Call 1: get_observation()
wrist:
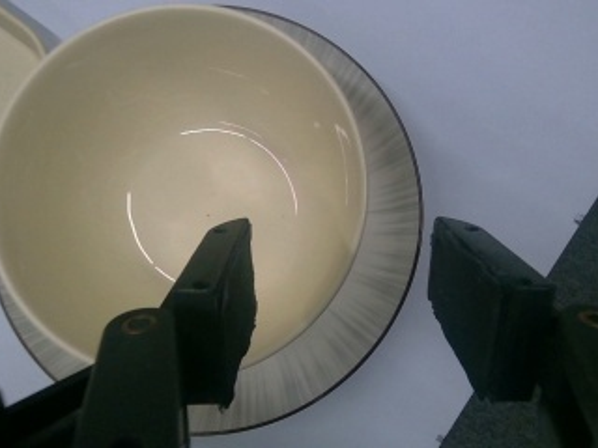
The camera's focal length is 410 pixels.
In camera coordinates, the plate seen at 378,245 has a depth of seventeen centimetres.
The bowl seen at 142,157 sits eighteen centimetres from the camera.
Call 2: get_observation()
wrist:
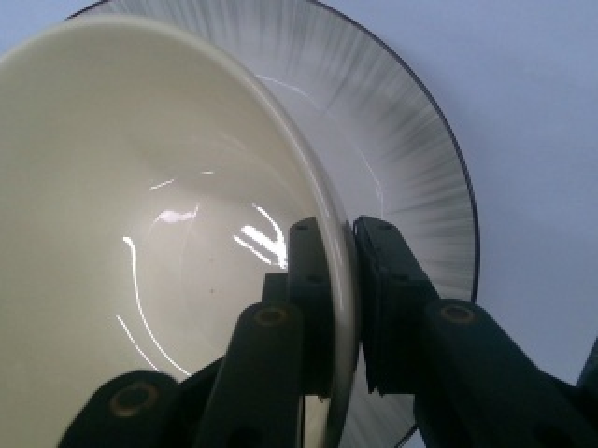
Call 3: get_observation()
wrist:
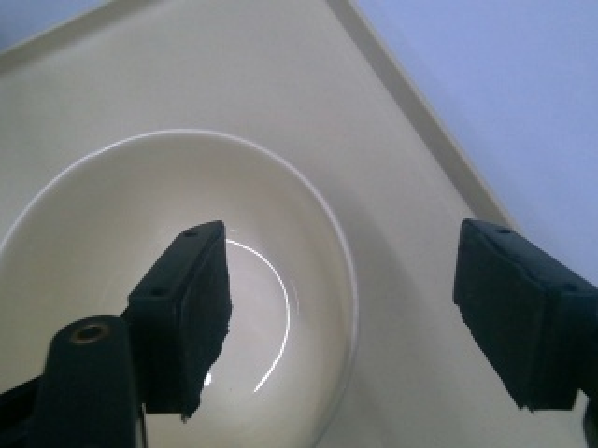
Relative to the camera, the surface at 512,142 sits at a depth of twenty centimetres.
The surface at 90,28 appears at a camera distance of twenty-four centimetres.
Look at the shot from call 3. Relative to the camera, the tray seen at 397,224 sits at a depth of nineteen centimetres.
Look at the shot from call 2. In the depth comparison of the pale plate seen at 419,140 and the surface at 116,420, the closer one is the surface at 116,420.
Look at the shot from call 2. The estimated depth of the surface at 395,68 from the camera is thirteen centimetres.
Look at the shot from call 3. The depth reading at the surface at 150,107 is twenty-two centimetres.
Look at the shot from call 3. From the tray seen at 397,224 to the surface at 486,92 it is nine centimetres.
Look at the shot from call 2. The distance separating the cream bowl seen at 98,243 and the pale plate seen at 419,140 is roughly eleven centimetres.
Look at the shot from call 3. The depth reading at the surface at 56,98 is twenty-three centimetres.
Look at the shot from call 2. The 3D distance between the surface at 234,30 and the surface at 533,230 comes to thirteen centimetres.
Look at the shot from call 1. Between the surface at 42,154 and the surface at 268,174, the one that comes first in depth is the surface at 42,154.
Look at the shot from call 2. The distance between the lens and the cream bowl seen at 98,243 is fourteen centimetres.
